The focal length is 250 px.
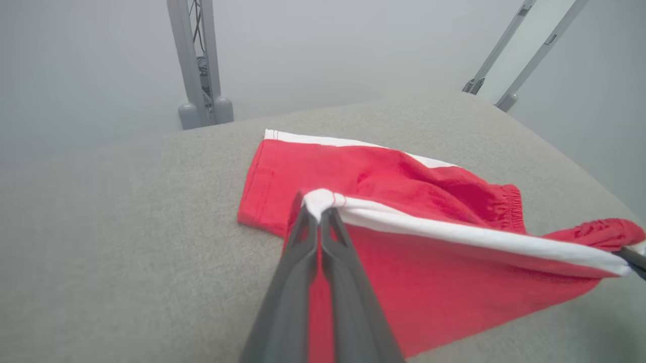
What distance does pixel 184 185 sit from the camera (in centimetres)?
24.5

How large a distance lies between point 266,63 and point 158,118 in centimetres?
26.5

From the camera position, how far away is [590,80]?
69.8 centimetres

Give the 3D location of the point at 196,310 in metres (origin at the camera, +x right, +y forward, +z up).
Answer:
(-0.090, 0.174, -0.085)

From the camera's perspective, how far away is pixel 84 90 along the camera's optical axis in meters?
0.415

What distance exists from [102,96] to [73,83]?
43 mm

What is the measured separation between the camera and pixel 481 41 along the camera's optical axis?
843 millimetres

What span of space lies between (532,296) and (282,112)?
645 mm

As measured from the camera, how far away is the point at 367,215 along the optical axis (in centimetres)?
11.8

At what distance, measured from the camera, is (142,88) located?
46.3cm

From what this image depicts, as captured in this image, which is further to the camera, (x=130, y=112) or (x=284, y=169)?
(x=130, y=112)

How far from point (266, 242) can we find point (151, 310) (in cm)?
9.4

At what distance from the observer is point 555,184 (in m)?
0.420

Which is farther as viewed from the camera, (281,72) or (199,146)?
(281,72)

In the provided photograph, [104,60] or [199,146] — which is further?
[104,60]

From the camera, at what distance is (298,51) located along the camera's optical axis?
574mm

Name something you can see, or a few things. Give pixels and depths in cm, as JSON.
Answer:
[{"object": "garment", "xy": [404, 182], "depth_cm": 28.1}]

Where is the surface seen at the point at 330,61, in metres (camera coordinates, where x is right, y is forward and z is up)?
(0.021, 0.633, 0.335)
